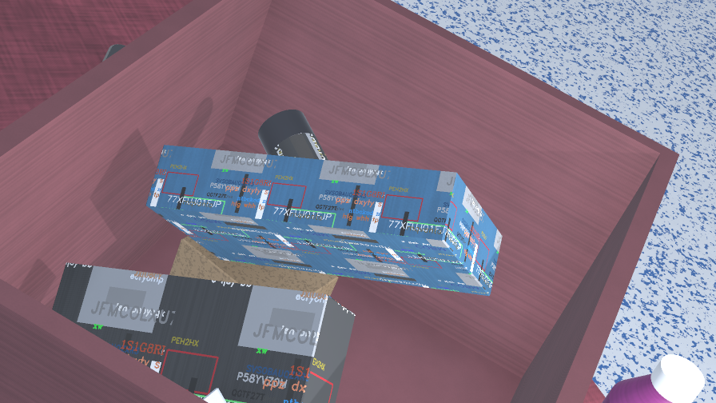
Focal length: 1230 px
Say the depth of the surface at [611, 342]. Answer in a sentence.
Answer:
That's 228.4 cm.
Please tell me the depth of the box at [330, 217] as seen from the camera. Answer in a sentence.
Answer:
The camera is 64.6 cm from the box at [330, 217].
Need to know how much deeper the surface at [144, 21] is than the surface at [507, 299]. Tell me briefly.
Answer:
23.0 cm more distance.
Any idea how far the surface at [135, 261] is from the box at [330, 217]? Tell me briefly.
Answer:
Roughly 25.9 cm.
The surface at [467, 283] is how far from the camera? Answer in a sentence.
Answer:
It's 68.7 cm away.
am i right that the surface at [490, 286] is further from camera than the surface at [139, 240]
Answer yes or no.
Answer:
No.
